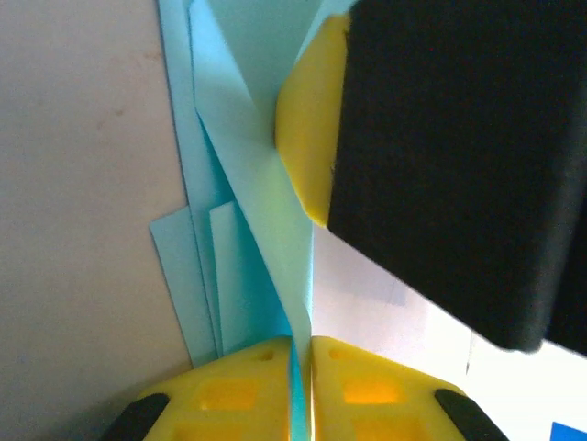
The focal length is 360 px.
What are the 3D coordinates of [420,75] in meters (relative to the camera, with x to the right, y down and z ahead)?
(0.017, -0.020, 0.049)

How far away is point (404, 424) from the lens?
57 millimetres

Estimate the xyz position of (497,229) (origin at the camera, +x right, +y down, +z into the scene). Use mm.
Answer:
(26, 1, 46)

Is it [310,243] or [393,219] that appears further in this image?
[310,243]

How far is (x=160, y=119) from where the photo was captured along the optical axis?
65 millimetres

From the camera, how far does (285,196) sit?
91 mm

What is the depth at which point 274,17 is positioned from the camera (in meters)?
0.087

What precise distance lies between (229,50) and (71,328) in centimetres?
6.0

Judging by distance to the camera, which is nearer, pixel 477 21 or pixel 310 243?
pixel 477 21

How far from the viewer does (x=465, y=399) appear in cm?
6.1

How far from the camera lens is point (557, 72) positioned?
0.041 meters

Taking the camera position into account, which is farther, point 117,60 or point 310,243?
point 310,243

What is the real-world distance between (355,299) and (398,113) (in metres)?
0.111

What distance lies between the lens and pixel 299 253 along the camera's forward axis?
9.6cm

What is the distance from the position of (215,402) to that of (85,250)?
0.036 meters

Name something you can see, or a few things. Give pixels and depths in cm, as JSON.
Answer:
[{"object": "paper", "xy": [265, 210], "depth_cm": 8.5}]

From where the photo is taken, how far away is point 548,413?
0.562 meters
